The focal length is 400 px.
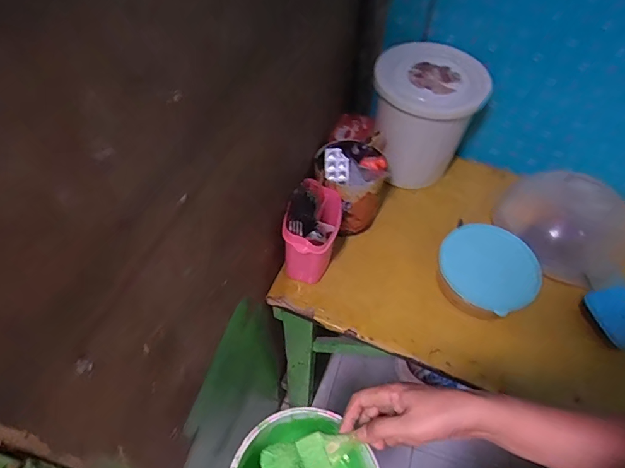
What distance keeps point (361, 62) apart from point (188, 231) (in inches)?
31.31

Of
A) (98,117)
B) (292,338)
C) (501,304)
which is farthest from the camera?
(292,338)

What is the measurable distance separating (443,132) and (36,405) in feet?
2.727

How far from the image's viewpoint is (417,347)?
2.486 ft

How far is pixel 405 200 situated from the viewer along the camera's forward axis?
995mm

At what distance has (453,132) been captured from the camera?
87.5cm

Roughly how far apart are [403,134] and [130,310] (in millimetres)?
740

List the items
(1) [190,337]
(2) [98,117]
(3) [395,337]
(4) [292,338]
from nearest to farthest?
(2) [98,117] < (1) [190,337] < (3) [395,337] < (4) [292,338]

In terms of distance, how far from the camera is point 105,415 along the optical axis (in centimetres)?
37.2

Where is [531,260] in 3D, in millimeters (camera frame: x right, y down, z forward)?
(447, 53, 825)

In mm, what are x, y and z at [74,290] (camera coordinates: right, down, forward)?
(-165, 39, 279)

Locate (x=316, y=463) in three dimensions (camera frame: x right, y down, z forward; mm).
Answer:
(4, 257, 452)

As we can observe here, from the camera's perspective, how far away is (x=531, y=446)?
0.412 meters

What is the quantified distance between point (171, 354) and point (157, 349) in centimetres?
3.7

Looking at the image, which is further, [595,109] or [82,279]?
[595,109]

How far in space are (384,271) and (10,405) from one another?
0.762m

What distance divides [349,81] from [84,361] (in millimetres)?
883

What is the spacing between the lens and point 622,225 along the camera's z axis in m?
0.871

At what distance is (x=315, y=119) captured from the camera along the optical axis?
1.021 m

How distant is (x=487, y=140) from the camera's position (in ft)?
3.511

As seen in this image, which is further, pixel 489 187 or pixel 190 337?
pixel 489 187

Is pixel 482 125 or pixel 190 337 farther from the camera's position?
pixel 482 125

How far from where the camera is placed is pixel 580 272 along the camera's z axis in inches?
32.34
